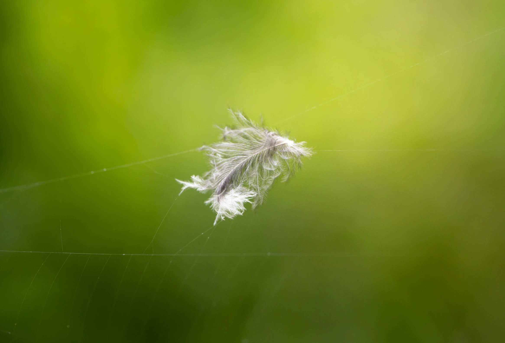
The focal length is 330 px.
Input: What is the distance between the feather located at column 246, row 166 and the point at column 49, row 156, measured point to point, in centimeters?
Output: 6.2
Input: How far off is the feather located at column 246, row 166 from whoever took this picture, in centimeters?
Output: 6.8
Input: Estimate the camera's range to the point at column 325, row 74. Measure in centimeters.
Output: 8.7
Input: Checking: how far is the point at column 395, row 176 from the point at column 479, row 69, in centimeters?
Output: 3.2
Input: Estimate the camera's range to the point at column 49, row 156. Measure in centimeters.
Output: 9.4
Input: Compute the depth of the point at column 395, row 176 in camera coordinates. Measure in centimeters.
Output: 8.6
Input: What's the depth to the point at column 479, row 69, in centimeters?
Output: 7.9
